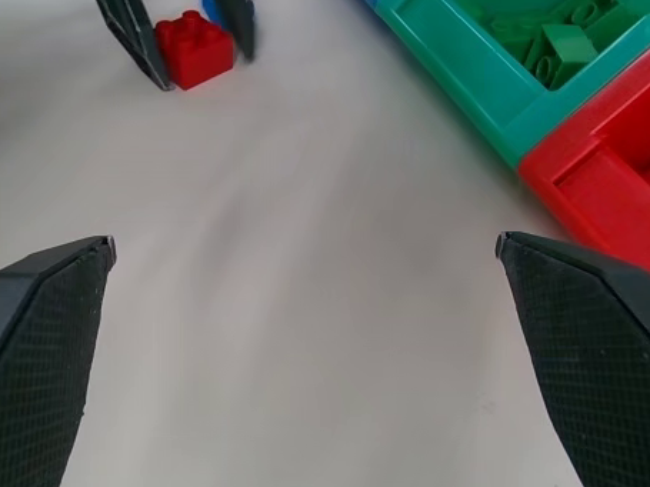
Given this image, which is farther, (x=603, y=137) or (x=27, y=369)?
(x=603, y=137)

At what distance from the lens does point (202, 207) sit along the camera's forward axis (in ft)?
0.765

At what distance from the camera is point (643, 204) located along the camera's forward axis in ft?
0.643

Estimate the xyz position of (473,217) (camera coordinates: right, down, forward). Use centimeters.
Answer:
(6.0, -1.1, 23.4)

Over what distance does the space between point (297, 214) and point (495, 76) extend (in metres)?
0.100

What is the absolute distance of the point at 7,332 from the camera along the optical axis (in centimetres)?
6.3

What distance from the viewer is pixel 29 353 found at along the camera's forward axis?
6.6 cm

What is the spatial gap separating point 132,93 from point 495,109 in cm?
17.0

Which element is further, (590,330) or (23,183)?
(23,183)

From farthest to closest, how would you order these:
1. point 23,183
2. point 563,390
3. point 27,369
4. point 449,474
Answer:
point 23,183 > point 449,474 > point 563,390 > point 27,369

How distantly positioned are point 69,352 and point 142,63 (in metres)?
0.214

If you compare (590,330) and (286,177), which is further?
(286,177)

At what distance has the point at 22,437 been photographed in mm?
65

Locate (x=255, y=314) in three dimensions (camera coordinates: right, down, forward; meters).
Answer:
(-0.025, 0.025, 0.202)

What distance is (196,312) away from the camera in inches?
7.95

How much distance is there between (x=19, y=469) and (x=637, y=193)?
7.83 inches

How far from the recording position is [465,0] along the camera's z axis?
287 millimetres

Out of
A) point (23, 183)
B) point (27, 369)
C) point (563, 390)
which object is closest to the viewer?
point (27, 369)

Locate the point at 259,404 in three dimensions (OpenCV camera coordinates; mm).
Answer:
(-21, 51, 182)

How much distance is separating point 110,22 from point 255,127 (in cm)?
8.4

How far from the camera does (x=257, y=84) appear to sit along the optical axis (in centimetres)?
28.5

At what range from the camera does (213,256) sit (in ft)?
0.714

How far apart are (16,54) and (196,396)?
206 millimetres
